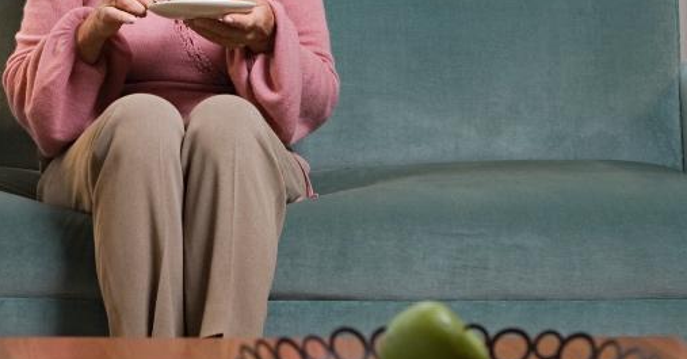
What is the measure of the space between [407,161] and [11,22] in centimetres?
74

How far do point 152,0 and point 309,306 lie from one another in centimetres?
47

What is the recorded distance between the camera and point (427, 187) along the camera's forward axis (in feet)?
7.18

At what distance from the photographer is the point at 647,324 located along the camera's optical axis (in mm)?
2110

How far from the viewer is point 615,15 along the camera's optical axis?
2.67 meters

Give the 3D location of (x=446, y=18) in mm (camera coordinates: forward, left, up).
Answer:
(2637, -180, 284)

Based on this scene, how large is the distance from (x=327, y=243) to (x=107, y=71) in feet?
1.50

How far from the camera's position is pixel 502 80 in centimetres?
262

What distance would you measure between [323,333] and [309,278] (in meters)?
0.08

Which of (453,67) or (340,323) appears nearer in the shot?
(340,323)

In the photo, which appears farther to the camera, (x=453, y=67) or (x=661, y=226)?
(x=453, y=67)

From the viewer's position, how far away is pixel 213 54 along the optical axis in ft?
7.48

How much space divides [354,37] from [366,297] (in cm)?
68

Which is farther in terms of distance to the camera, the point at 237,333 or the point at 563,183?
the point at 563,183

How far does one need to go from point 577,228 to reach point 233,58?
546 millimetres

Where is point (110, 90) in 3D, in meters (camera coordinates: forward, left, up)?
(2.24, 0.35, 0.14)

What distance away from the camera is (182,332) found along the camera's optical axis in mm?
1910

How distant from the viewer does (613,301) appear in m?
2.11

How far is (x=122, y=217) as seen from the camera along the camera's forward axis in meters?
1.88

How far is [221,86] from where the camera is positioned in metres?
2.31

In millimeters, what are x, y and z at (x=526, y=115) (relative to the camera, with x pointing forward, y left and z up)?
(2606, -311, 111)

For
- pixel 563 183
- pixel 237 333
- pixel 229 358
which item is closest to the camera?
pixel 229 358

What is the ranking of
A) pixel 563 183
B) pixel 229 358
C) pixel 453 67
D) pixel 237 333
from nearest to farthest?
pixel 229 358
pixel 237 333
pixel 563 183
pixel 453 67
